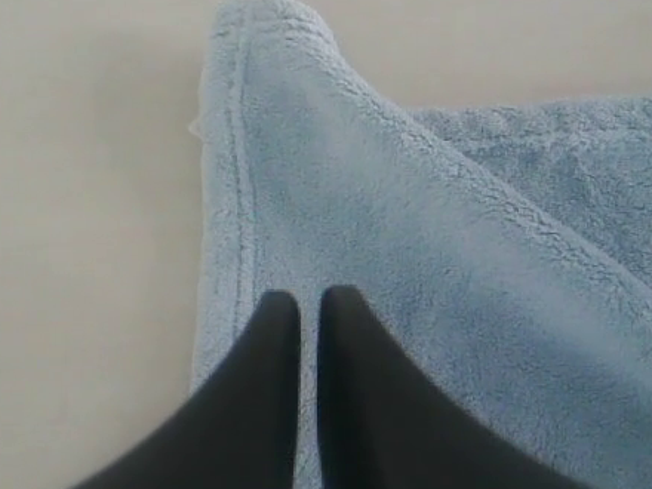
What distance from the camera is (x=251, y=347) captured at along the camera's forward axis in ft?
0.317

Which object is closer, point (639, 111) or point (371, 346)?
point (371, 346)

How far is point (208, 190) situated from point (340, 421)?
23.3 cm

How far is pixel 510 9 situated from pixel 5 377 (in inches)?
10.69

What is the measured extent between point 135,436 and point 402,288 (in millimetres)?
120

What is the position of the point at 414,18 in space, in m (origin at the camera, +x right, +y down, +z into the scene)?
(0.041, -0.105, 0.333)

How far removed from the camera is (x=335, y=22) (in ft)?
1.105

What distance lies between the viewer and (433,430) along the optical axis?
0.251 feet

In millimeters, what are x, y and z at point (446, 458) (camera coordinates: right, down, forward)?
(11, 20, 70)

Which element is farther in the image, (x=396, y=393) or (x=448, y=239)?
(x=448, y=239)

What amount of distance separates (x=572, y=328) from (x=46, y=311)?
0.213m

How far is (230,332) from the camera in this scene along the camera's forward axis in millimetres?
295

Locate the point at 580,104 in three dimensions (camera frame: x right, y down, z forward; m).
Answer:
(0.105, -0.058, 0.303)

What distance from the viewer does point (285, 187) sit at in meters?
0.306

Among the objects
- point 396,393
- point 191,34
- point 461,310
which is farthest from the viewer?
point 191,34

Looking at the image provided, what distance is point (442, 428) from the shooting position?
77mm

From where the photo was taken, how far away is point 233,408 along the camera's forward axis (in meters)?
0.080

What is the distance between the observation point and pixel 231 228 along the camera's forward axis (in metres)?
0.306

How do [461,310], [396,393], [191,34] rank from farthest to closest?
[191,34] → [461,310] → [396,393]

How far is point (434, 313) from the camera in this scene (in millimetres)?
286

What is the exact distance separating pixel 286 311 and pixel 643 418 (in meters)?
0.203

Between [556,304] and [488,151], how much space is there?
0.221 ft

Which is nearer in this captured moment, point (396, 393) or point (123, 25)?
point (396, 393)
